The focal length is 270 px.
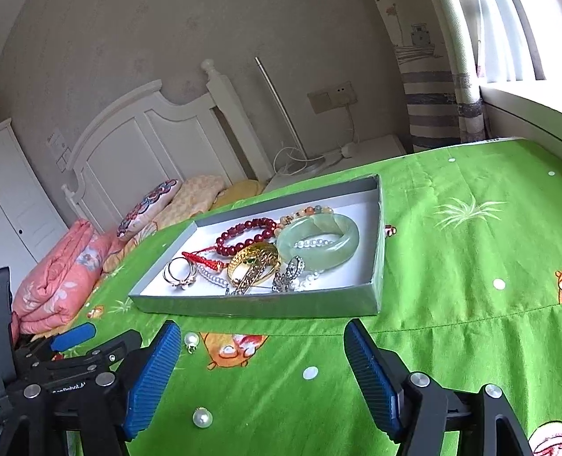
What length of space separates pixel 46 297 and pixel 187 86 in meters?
1.105

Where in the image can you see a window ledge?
(548, 110)

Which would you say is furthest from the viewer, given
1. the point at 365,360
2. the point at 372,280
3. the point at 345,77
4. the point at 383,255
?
the point at 345,77

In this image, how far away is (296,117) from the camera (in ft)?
3.406

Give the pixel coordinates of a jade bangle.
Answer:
(318,239)

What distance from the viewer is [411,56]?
1.808 feet

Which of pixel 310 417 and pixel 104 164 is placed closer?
pixel 310 417

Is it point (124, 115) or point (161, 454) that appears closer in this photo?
point (161, 454)

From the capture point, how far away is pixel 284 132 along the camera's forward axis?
42.60 inches

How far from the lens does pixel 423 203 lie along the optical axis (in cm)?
26.0

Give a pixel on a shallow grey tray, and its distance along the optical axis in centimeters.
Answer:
(260,306), 20.9 centimeters

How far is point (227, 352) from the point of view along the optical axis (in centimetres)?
20.2

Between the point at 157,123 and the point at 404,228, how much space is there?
1.242 metres

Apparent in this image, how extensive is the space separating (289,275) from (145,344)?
0.176 metres

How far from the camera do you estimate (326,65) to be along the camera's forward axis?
2.923 ft

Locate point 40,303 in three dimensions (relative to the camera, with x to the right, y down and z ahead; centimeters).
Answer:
(-105.1, 30.2, 81.2)

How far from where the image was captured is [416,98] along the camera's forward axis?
614 millimetres

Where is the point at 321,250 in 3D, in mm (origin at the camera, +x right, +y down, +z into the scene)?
(33, 18, 223)

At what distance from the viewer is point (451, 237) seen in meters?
0.205

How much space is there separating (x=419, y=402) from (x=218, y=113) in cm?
118.9
